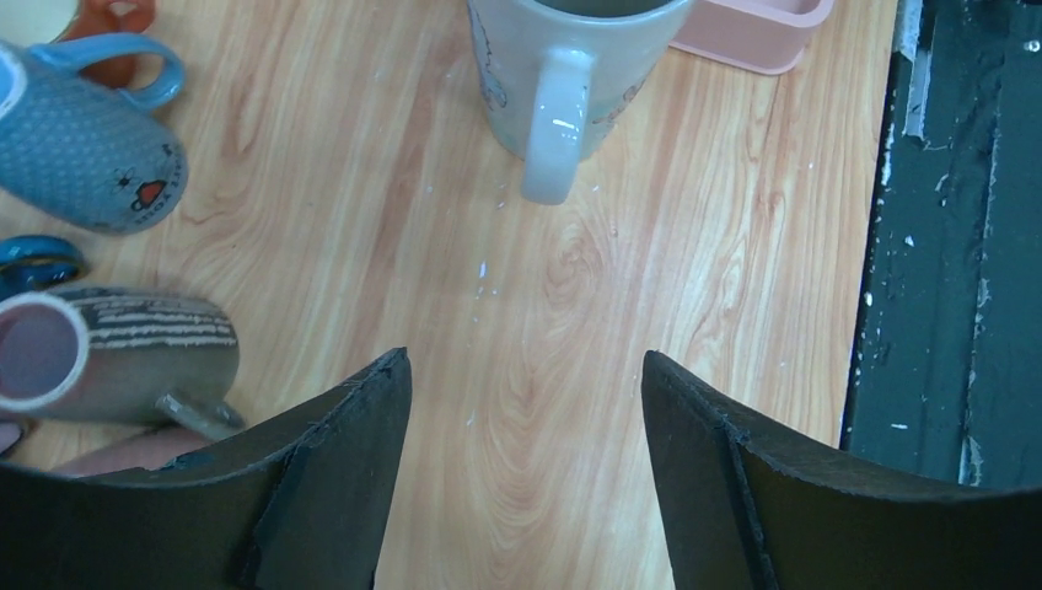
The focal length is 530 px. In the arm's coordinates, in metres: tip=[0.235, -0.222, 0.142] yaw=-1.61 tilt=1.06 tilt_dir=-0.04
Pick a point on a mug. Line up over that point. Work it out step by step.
Mug: pixel (92, 160)
Spot straight below the gripper: (522, 376)
Gap right in the image ≈ -0.191 m
Gap up in the image ≈ 0.089 m
Image right, in the arm's axes = (cos(yaw), sin(yaw)) = (cos(-1.61), sin(-1.61)) = (-0.039, -0.999)
Image up, in the arm's axes = (-sin(yaw), cos(yaw)) = (0.999, -0.039)
Move = gap right * image right + gap up * image up = -0.191 * (-0.039, -0.999) + 0.089 * (0.999, -0.039) = (0.096, 0.187) m
New position = tip + move = (0.235, -0.222) + (0.096, 0.187) = (0.331, -0.035) m
Length of the move = sqrt(0.096^2 + 0.187^2) = 0.210 m
Lined up to begin with (within 0.02 m)? 0.210 >= 0.02, so no
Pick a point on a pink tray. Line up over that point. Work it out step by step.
Pink tray: pixel (750, 33)
Spot straight below the gripper: (522, 376)
Gap right in the image ≈ 0.124 m
Gap up in the image ≈ 0.188 m
Image right, in the arm's axes = (cos(yaw), sin(yaw)) = (cos(-1.61), sin(-1.61)) = (-0.039, -0.999)
Image up, in the arm's axes = (-sin(yaw), cos(yaw)) = (0.999, -0.039)
Move = gap right * image right + gap up * image up = 0.124 * (-0.039, -0.999) + 0.188 * (0.999, -0.039) = (0.183, -0.131) m
New position = tip + move = (0.235, -0.222) + (0.183, -0.131) = (0.418, -0.353) m
Length of the move = sqrt(0.183^2 + (-0.131)^2) = 0.225 m
Lined up to begin with (within 0.02 m)? 0.225 >= 0.02, so no
